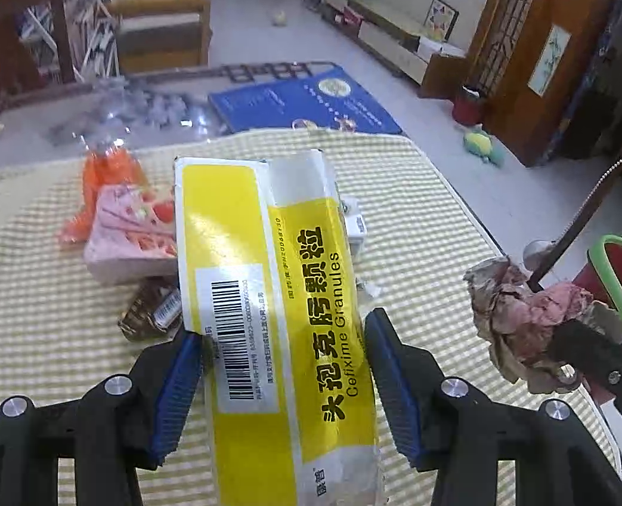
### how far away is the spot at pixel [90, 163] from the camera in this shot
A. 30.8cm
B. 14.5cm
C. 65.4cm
A

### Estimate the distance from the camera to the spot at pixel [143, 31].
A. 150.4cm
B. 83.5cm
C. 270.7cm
A

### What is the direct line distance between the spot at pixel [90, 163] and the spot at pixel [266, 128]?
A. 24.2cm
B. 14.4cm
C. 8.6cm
A

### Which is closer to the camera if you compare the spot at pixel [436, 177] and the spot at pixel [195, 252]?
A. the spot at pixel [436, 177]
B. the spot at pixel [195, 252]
B

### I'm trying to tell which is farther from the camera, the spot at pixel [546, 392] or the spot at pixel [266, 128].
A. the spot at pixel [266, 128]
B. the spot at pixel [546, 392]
A

